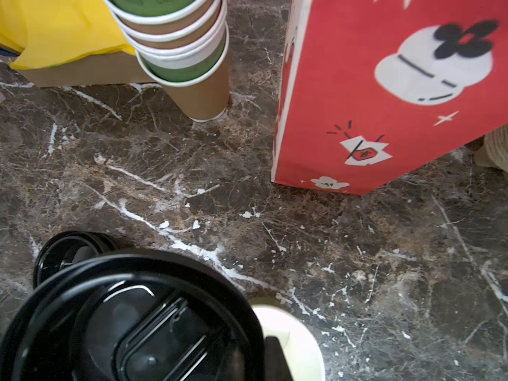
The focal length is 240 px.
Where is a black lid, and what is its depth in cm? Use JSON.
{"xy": [117, 341], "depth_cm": 10.2}
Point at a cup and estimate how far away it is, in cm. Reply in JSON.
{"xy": [160, 24], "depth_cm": 16.4}
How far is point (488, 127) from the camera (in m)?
0.12
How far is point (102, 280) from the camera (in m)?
0.09
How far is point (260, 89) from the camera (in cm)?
31.4
